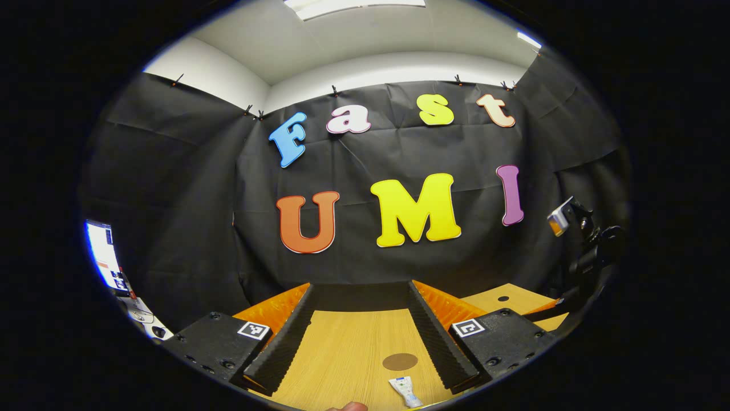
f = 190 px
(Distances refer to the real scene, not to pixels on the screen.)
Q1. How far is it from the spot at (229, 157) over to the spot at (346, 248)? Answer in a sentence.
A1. It comes to 831 mm.

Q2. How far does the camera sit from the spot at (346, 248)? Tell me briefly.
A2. 740 mm, roughly.

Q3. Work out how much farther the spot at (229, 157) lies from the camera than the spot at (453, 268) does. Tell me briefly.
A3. About 100 mm.

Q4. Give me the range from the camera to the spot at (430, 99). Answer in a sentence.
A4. It's 786 mm away.

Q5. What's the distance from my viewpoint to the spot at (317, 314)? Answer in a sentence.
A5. The spot at (317, 314) sits about 649 mm away.

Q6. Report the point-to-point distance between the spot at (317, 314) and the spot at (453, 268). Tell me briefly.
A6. Close to 617 mm.

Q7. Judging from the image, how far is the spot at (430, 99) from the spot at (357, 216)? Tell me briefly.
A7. Estimated: 825 mm.

